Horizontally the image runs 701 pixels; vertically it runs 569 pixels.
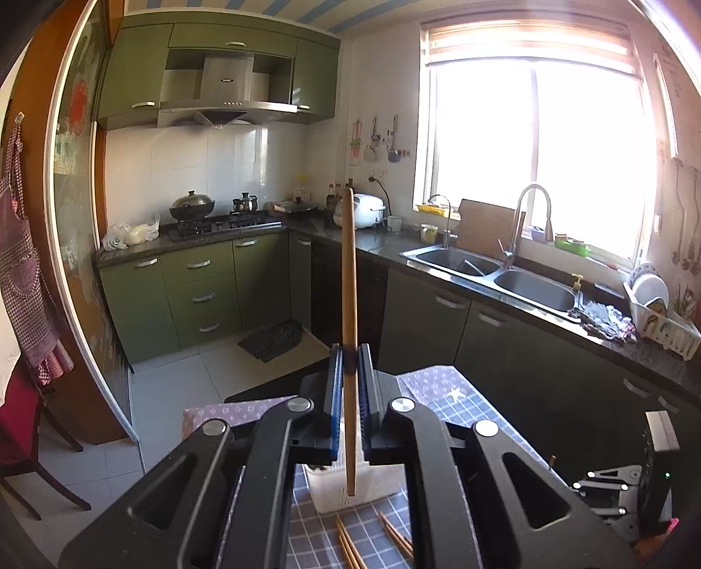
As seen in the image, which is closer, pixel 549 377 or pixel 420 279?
pixel 549 377

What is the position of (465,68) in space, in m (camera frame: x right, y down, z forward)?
(0.727, -1.354, 1.136)

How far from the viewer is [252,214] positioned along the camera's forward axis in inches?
72.80

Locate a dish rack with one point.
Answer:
(661,324)

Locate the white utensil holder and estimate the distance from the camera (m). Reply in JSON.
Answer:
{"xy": [373, 486], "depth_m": 0.270}

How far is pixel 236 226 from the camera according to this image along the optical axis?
5.361 feet

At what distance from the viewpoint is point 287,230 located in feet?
5.752

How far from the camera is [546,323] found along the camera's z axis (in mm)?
662

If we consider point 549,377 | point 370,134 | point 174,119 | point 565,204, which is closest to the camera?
point 549,377

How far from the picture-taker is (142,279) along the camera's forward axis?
1217mm

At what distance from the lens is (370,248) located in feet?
4.171

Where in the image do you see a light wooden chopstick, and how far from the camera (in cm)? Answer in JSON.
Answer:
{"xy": [349, 280], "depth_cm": 13.2}

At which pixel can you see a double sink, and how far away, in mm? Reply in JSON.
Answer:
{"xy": [495, 275], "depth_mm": 1006}

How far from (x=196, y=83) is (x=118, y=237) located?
123.8 centimetres

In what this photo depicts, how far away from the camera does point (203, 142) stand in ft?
5.262

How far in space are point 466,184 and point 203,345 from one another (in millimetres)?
1998

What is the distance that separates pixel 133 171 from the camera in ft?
4.345

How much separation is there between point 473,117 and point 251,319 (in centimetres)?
197.7

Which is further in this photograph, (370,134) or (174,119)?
(370,134)

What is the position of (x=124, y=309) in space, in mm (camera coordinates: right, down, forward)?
(-1315, 131, 1177)

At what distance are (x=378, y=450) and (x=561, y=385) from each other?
942 millimetres
